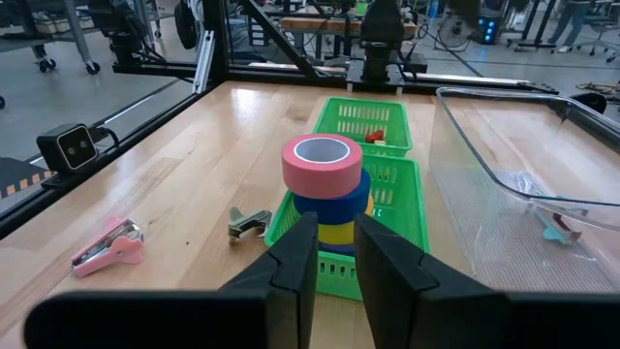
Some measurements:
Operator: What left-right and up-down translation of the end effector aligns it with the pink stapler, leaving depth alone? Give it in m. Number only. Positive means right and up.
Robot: [-0.169, -0.090]
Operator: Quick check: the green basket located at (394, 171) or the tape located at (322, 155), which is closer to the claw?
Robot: tape
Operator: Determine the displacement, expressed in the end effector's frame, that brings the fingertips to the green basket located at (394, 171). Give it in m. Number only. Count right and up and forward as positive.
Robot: [0.078, -0.057, 0.211]
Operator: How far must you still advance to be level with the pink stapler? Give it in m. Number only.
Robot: 0.124
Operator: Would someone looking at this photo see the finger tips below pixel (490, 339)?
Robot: no
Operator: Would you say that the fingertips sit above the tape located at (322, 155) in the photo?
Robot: no
